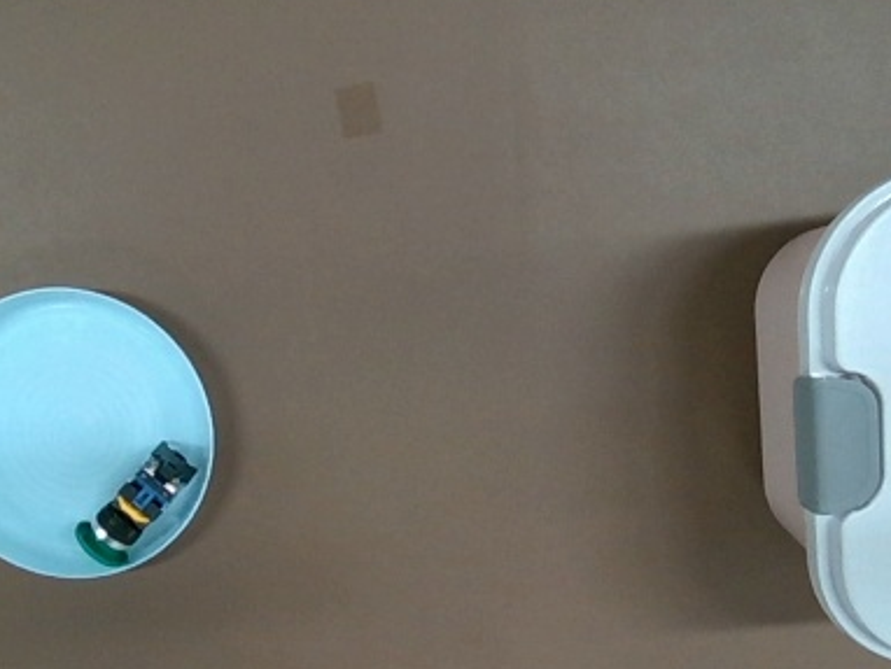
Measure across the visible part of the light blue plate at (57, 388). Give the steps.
True span ≈ 18.3 cm
Opposite edges: (67, 290), (67, 576)
Apparent span = 576 - 290 = 286 px
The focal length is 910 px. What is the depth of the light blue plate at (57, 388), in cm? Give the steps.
Depth = focal length · true span / apparent span = 910 · 18.3 / 286 = 58.2 cm
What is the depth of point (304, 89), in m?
0.536
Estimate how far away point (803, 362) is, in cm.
41.9
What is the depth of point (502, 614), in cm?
58.9
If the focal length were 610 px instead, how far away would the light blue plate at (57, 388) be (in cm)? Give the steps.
Depth = focal length · true span / apparent span = 610 · 18.3 / 286 = 39.0 cm
